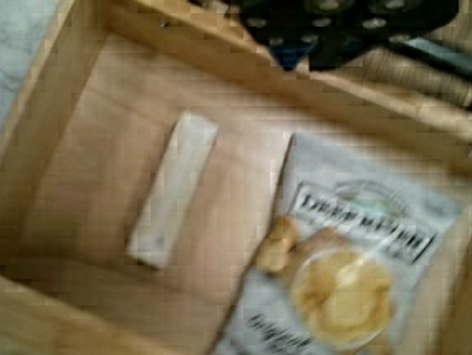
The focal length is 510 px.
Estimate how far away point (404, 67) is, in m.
0.406
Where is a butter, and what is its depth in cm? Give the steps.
Pixel: (173, 189)
Edge pixels: (143, 263), (201, 117)
Size in the image = sqrt((201 - 143)**2 + (263 - 117)**2) = 157 px
True size ~ 11.7 cm
Depth = focal length * true size / size in the image = 510 * 11.7 / 157 = 38.0 cm
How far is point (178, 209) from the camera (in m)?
0.379
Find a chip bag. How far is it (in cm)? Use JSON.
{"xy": [343, 274], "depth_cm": 36.1}
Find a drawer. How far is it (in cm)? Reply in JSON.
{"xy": [53, 150], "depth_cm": 40.9}
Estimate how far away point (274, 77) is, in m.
0.362
